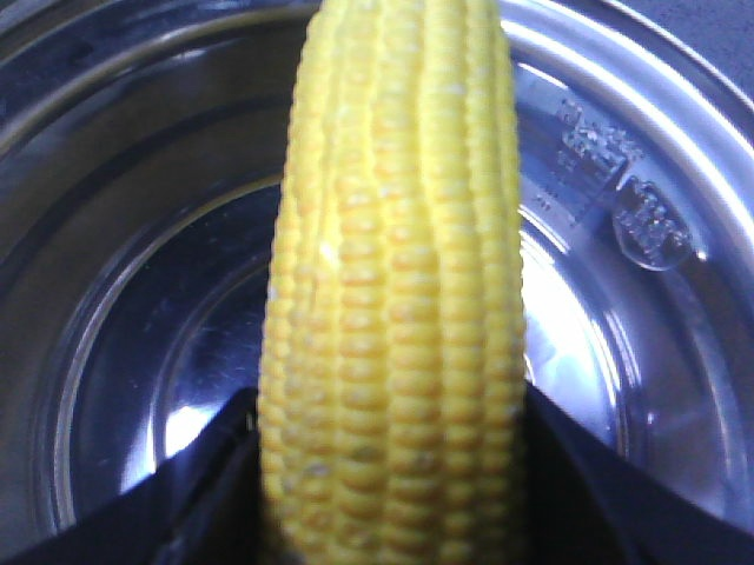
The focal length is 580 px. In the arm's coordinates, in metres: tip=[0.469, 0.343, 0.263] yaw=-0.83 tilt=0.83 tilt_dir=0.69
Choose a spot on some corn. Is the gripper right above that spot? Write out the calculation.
Corn: at (391, 381)
Spot straight below the gripper: (388, 427)
Gap right in the picture ≈ -0.001 m
Gap up in the picture ≈ 0.000 m
Picture right, in the arm's axes = (cos(yaw), sin(yaw)) = (cos(-0.83), sin(-0.83)) = (0.675, -0.738)
Picture up, in the arm's axes = (-sin(yaw), cos(yaw)) = (0.738, 0.675)
Move = gap right · picture right + gap up · picture up = -0.001 · (0.675, -0.738) + 0.000 · (0.738, 0.675) = (-0.001, 0.001) m
New position = tip + move = (0.469, 0.343) + (-0.001, 0.001) = (0.468, 0.344) m
Distance to move = √((-0.001)² + 0.001²) = 0.001 m
Lined up (within 0.02 m)? 0.001 < 0.02, so yes
